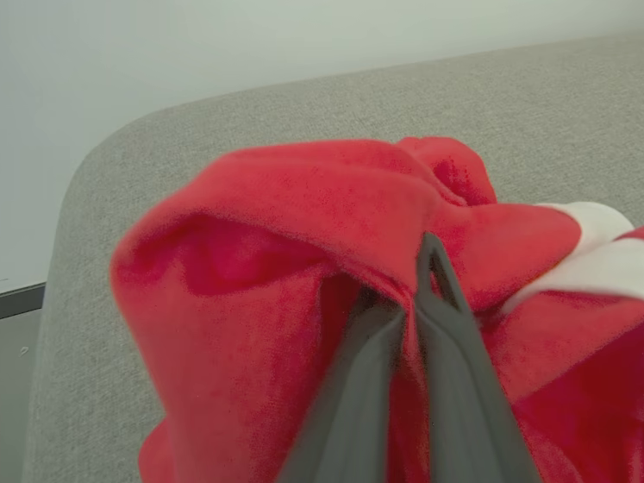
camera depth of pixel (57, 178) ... 0.508m
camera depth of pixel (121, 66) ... 0.413m
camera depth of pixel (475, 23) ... 0.418m
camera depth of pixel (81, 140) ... 0.473m
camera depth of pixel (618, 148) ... 0.235m
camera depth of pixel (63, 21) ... 0.373m
